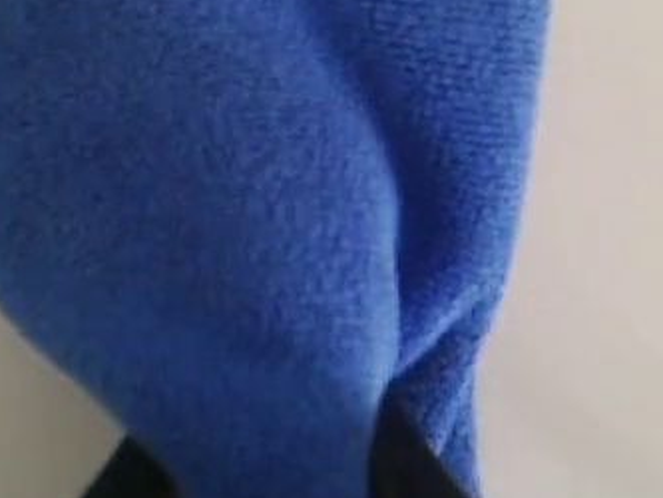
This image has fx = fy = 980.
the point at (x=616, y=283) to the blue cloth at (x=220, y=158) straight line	8.2 centimetres
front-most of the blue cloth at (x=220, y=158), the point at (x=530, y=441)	The blue cloth at (x=220, y=158)
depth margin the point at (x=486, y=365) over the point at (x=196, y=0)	5.5 centimetres
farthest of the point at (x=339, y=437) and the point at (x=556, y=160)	The point at (x=556, y=160)
